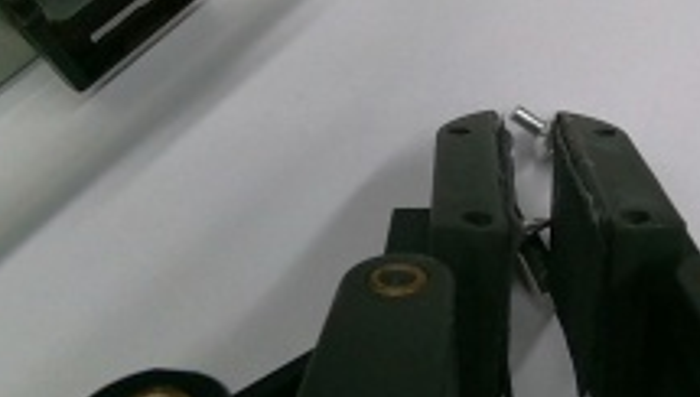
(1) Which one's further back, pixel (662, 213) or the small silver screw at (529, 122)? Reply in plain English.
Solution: Comparing the small silver screw at (529, 122) and pixel (662, 213), the more distant object is the small silver screw at (529, 122).
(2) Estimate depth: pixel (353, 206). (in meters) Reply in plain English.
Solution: Along the camera's viewing axis, pixel (353, 206) is 0.112 m out.
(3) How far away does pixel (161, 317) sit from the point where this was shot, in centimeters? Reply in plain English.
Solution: Pixel (161, 317) has a depth from the camera of 10.8 cm.
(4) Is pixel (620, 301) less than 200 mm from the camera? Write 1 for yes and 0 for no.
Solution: 1
